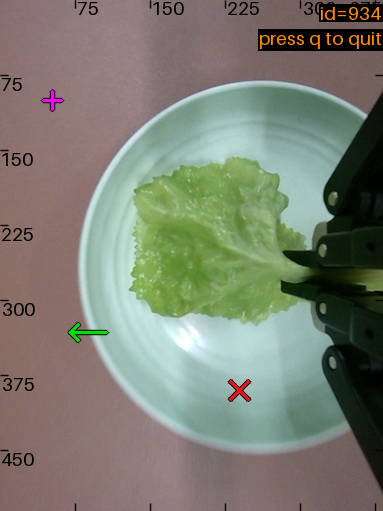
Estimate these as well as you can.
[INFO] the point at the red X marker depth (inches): 7.0
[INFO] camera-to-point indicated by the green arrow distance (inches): 7.2
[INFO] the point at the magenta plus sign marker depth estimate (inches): 7.0
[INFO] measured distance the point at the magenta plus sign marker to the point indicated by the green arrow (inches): 5.3
